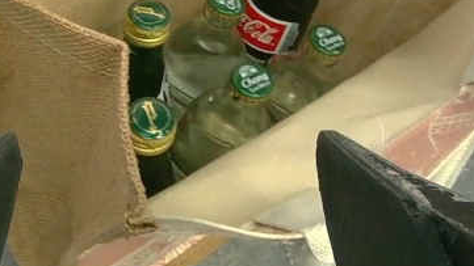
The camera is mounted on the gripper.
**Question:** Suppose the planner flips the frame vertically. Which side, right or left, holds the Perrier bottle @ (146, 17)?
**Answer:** left

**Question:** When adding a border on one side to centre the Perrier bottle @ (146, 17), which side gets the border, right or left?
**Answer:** left

